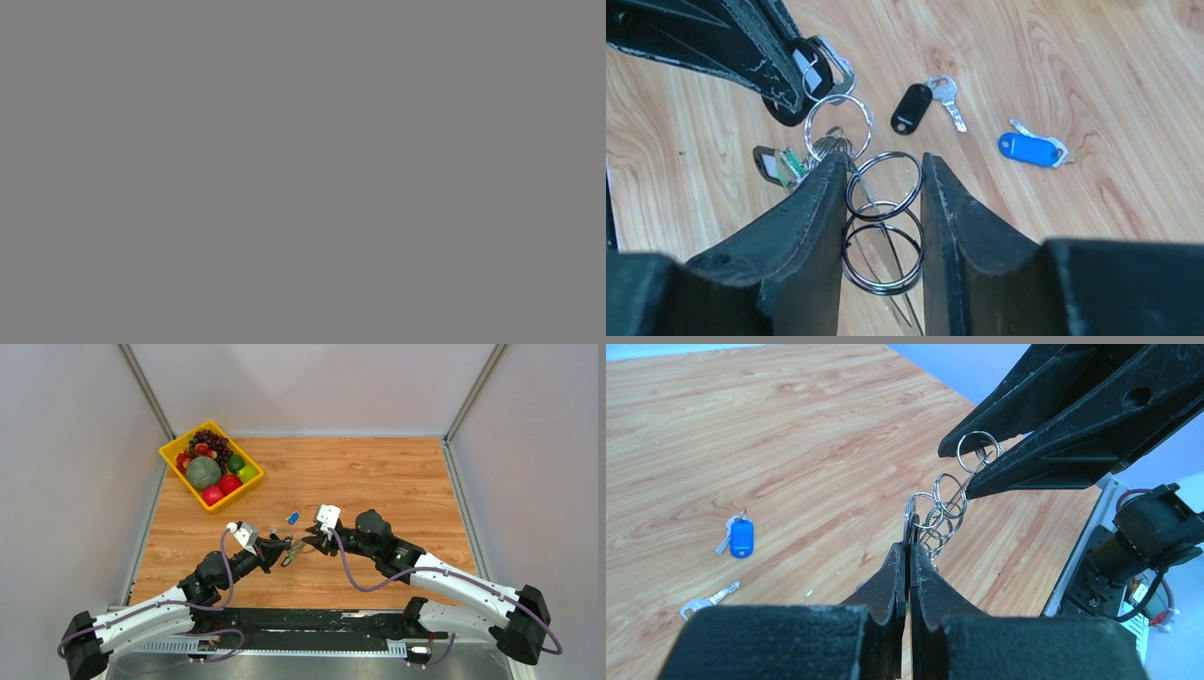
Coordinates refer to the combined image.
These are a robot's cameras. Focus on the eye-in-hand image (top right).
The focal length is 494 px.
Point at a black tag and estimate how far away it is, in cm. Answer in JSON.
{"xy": [911, 107], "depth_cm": 39.7}
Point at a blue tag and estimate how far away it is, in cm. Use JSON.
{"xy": [1031, 147], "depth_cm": 39.4}
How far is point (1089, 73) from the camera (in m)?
0.439
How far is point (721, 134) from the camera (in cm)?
37.2
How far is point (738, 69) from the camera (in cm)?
17.9
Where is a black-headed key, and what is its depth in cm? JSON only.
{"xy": [808, 69], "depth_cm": 17.0}
